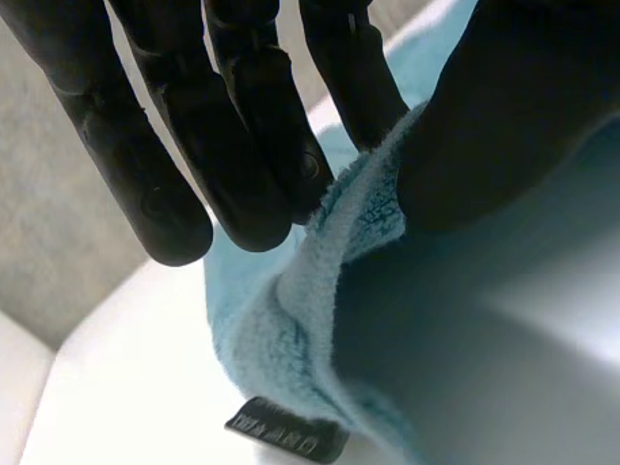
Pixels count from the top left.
Operator: How far back from the lens is the surface at (581, 443)? (Unit: metres) Answer in a sentence.
Robot: I'd estimate 0.137 metres.
Operator: Tell me: the surface at (113, 456) or the surface at (19, 281), which is nearer the camera? Tell me briefly.
Robot: The surface at (113, 456), it seems.
Operator: If I drew a straight line from the surface at (581, 443) to the surface at (107, 357), how long would it be? (Unit: metres) Answer in a sentence.
Robot: I get 0.416 metres.
Operator: What is the distance between the surface at (400, 4) and the surface at (19, 281), measured point to point? (Unit: metres) Answer in a sentence.
Robot: They're about 0.556 metres apart.
Operator: So is the surface at (107, 357) further from the camera than 0.8 metres, would you say? True or false?
Robot: false
Operator: What's the distance from my viewpoint to the surface at (83, 298)? (Unit: metres) Tell me briefly.
Robot: About 0.629 metres.
